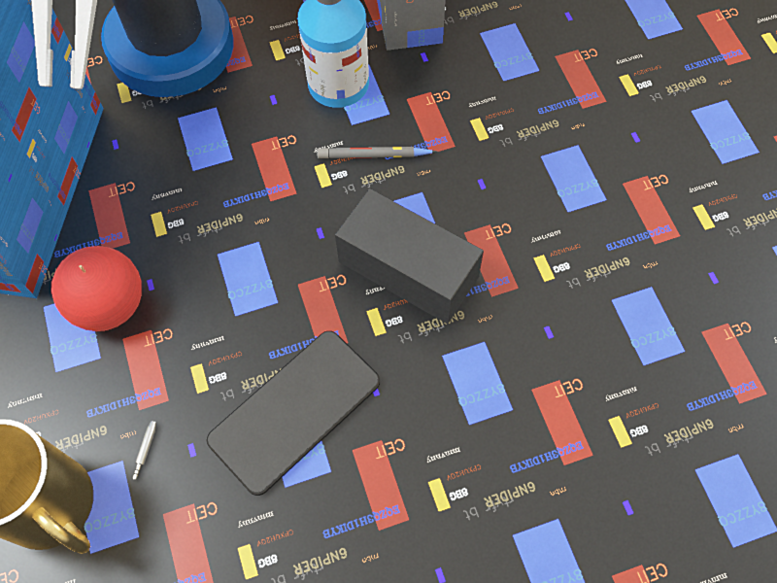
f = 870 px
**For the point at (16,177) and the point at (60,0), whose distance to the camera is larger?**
the point at (60,0)

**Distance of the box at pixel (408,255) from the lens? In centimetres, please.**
79 cm

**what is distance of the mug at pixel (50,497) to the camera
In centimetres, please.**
67 cm

